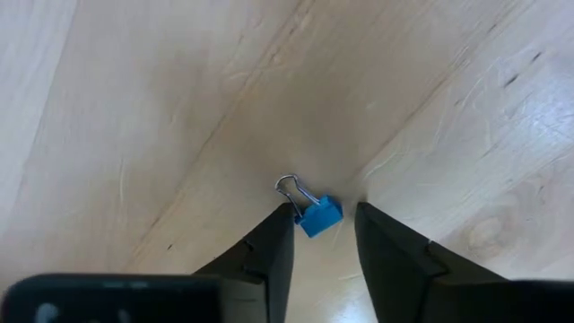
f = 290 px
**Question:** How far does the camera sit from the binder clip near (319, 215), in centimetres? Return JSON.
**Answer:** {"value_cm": 10.2}

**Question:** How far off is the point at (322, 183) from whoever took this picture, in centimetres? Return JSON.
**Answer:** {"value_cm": 10.1}

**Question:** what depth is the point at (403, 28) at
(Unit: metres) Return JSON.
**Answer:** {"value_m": 0.075}

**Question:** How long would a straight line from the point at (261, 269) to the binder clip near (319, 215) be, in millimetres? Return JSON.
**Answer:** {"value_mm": 43}

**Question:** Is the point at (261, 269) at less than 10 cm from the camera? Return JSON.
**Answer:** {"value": true}

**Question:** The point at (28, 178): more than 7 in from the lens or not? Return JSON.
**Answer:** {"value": false}

